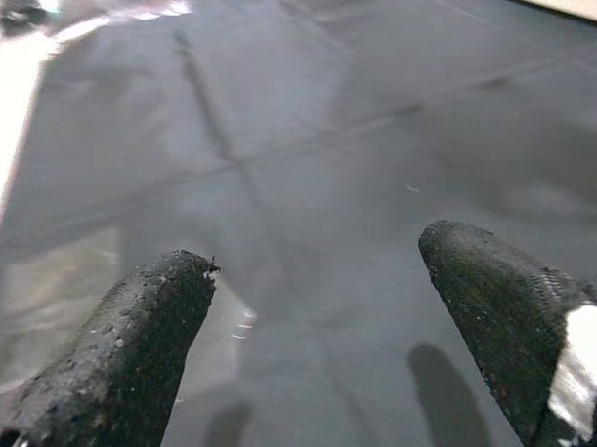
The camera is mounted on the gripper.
the spot at pixel 42,186 range from camera ... 25.7 cm
deeper object, the spot at pixel 242,304 vs the spot at pixel 340,46 ... the spot at pixel 340,46
closer: the spot at pixel 23,356 or the spot at pixel 154,317 ... the spot at pixel 154,317
the spot at pixel 194,296 camera depth ... 9.1 cm
point-to-point distance the spot at pixel 23,356–the spot at pixel 81,12 ... 48.3 cm
depth of the spot at pixel 81,12 ... 50.0 cm
true distance the spot at pixel 42,186 to the spot at pixel 242,304 ... 17.3 cm
